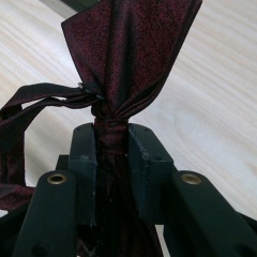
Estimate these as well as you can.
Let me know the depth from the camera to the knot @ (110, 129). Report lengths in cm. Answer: 9.6 centimetres.
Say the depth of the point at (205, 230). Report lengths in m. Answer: 0.055 metres.
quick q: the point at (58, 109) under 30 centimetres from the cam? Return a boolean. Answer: True
